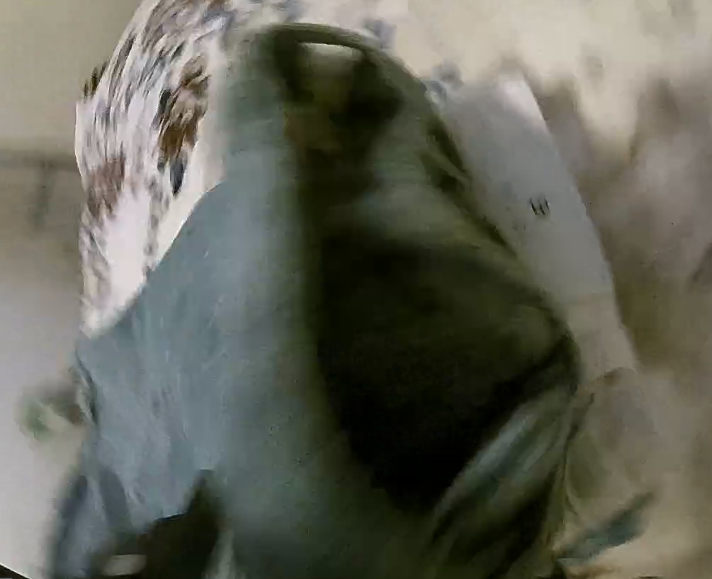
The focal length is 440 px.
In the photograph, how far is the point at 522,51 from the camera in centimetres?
22.9

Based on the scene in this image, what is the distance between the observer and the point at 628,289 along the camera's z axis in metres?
0.185

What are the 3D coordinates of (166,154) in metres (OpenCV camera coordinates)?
(-0.259, -0.198, 0.552)

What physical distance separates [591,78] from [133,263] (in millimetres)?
618

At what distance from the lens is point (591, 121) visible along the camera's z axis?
0.202m

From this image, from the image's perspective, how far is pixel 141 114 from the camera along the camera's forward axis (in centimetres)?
65.9

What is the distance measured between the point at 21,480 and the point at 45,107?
1.550m

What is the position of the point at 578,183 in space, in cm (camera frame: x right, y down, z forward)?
(11.8, -6.0, 20.7)

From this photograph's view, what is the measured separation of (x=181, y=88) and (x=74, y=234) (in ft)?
5.856

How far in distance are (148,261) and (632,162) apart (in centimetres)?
56.4

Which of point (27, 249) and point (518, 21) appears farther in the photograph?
point (27, 249)

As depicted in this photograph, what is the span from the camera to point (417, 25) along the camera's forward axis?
282 mm

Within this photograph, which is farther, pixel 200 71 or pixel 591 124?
pixel 200 71

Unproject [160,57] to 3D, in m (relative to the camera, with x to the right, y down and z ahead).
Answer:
(-0.330, -0.428, 0.640)

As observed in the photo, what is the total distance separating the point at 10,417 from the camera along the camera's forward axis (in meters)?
1.396

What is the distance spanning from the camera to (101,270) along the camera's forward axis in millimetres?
725

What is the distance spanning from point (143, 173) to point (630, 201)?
2.103ft

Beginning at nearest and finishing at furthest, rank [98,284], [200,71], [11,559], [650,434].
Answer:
[650,434] < [200,71] < [98,284] < [11,559]

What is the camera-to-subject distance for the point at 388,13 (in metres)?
0.301

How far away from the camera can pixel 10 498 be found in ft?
4.065

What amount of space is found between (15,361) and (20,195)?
749 mm

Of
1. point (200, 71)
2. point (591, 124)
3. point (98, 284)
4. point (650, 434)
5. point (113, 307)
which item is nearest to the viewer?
point (650, 434)

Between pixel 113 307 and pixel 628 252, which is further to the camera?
pixel 113 307
